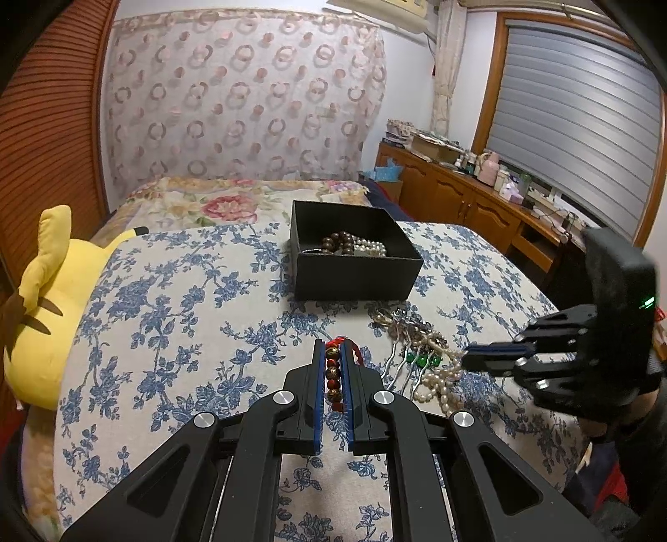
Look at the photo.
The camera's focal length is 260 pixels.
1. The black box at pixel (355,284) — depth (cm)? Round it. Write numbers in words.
Twenty-five centimetres
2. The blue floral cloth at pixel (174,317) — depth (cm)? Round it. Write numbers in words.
Twenty-one centimetres
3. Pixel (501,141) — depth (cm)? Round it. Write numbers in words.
One hundred forty-three centimetres
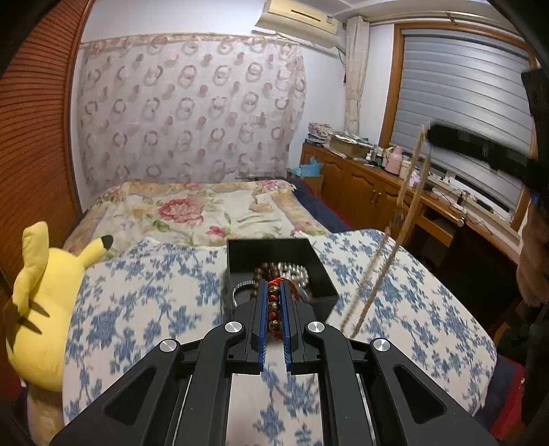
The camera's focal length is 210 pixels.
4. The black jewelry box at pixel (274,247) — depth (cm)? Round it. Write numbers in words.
Thirty-three centimetres
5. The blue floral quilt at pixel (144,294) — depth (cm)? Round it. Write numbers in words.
Twenty-six centimetres
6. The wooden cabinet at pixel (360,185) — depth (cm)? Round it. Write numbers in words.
One hundred fifty-nine centimetres
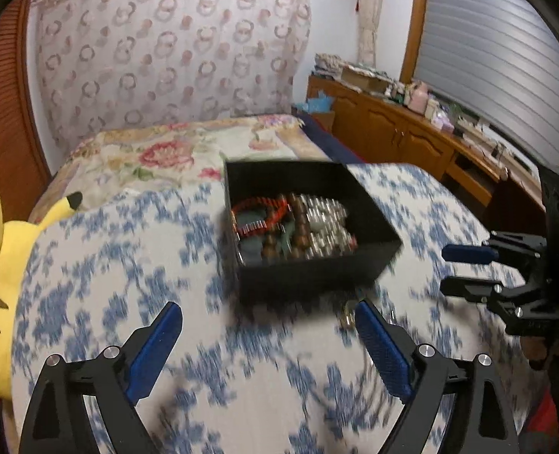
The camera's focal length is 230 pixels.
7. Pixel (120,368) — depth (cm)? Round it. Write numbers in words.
Six centimetres
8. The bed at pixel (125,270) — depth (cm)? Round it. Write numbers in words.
Eighteen centimetres
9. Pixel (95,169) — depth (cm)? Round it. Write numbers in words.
Seventy-four centimetres
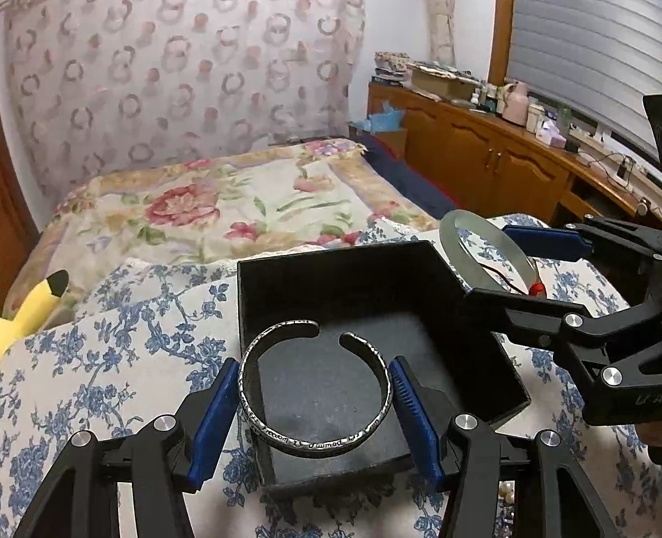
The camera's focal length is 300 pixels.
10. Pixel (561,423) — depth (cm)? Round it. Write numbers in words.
Fifteen centimetres
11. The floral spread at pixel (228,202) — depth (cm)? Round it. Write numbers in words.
Ninety centimetres
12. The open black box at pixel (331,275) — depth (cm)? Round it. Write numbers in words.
Twenty centimetres
